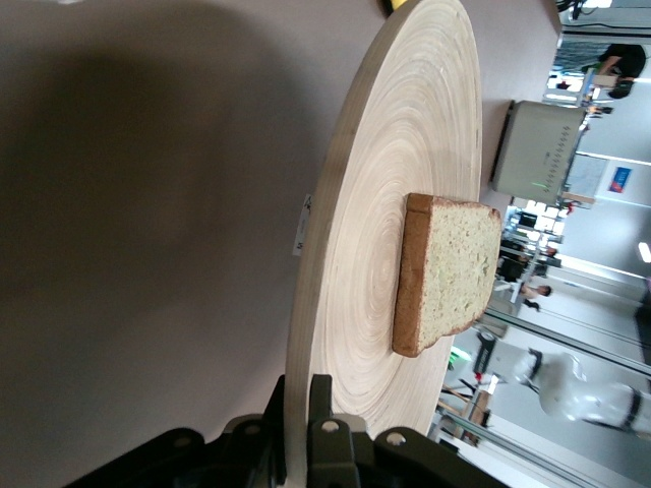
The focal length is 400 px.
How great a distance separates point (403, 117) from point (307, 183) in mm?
138

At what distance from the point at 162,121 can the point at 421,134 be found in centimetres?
14.9

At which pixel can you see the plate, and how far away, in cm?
(376, 264), 22.9 cm

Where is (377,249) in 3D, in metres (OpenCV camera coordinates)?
(0.028, 0.001, 0.228)

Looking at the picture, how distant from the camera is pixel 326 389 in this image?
0.147m

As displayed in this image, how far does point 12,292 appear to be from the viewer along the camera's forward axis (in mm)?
171

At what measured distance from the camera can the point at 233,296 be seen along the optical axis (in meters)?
0.300

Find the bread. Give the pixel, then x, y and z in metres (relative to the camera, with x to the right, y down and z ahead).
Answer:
(453, 268), at (0.089, 0.015, 0.282)

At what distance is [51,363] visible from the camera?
19.5 cm

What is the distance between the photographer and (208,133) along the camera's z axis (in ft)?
0.770

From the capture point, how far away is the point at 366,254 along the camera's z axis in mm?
217

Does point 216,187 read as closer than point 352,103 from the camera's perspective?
No

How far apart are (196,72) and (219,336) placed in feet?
0.605

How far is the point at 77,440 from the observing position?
8.69 inches

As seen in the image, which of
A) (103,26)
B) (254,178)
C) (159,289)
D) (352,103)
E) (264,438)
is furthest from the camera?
(254,178)

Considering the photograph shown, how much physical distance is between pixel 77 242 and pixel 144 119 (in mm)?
69

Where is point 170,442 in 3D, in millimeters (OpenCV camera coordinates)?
(-44, 54, 109)

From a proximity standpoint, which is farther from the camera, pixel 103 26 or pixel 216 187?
pixel 216 187

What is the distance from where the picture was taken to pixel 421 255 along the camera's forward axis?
9.79 inches
